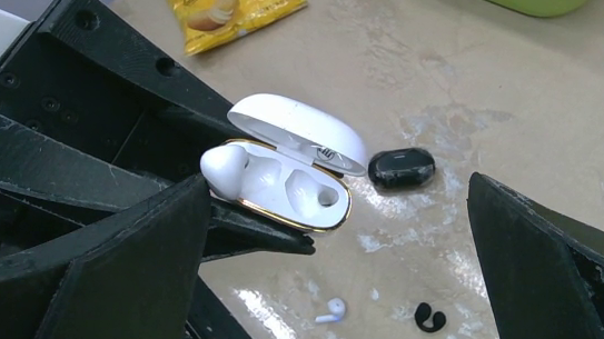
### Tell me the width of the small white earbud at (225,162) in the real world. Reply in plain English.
roughly 1.4 cm

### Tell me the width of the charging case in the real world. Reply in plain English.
roughly 4.3 cm

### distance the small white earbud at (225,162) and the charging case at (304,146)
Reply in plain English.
Around 2.7 cm, point to point.

